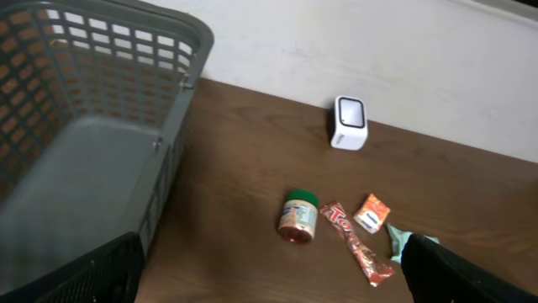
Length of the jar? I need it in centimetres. 9.7
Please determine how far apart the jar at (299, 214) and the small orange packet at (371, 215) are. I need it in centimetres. 17.7
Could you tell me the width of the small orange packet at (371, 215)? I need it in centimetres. 5.3
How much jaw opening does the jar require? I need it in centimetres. 6.1
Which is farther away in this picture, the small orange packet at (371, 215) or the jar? small orange packet
